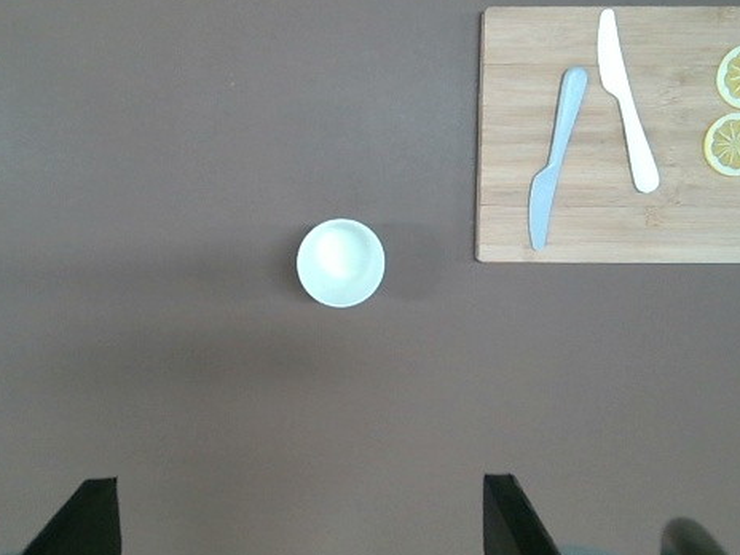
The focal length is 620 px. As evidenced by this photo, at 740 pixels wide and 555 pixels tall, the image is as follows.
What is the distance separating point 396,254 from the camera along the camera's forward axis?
0.61m

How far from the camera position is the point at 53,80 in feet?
1.90

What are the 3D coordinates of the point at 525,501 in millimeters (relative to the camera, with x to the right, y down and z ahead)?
(33, 47, 133)

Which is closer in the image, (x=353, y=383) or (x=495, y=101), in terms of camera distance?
(x=495, y=101)

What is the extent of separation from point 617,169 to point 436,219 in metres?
0.18

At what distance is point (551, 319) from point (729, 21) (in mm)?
325

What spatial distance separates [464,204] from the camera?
60.9 centimetres

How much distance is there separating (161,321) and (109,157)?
171mm

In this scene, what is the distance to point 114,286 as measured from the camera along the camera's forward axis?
24.07 inches

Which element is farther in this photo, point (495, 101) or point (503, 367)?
point (503, 367)

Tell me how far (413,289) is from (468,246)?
0.225 feet

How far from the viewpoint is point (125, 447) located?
63.8 cm

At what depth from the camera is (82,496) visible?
0.451ft

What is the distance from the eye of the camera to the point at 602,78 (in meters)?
0.58

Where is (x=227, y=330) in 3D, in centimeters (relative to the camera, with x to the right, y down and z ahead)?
(-14.5, 5.4, 62.2)

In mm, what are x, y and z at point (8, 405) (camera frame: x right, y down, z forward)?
(-378, 134, 628)

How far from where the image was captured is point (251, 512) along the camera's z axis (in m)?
0.65

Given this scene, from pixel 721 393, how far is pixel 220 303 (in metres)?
0.52

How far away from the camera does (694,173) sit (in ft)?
1.97

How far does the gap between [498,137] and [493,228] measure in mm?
86

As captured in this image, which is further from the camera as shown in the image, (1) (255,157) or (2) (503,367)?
(2) (503,367)
